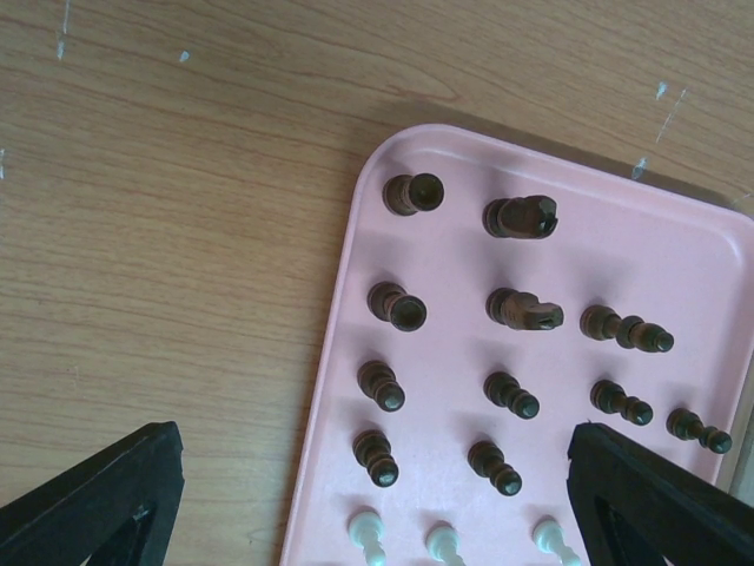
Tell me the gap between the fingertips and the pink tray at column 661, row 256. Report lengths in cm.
20.1 cm.
